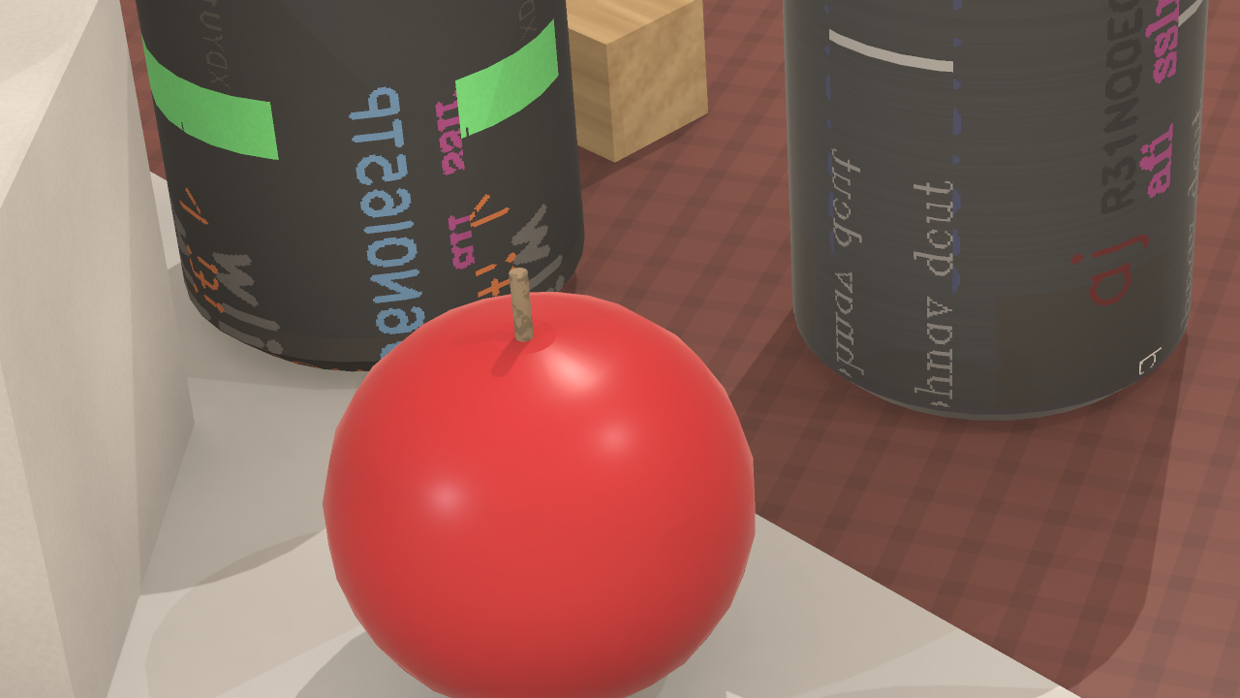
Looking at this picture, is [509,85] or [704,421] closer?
[704,421]

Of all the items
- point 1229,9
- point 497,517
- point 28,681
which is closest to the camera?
point 497,517

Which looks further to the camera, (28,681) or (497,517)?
(28,681)

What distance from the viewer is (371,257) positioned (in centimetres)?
45.8

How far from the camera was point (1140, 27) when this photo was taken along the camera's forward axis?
419 millimetres

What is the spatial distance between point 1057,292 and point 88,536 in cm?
15.1

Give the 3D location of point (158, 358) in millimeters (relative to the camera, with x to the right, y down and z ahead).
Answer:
(-72, 1, 444)

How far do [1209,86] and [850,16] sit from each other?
14.3 centimetres

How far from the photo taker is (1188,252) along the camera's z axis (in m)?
0.457

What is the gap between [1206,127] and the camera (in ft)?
1.739

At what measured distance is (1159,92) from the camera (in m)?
0.428

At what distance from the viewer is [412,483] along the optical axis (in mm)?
373

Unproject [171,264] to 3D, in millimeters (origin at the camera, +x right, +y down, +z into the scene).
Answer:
(-80, -15, 510)

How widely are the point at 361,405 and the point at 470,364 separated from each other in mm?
18

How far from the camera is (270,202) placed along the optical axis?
45.5 cm

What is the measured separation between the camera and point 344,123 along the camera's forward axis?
1.457 feet

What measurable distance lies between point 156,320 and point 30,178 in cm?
6.8
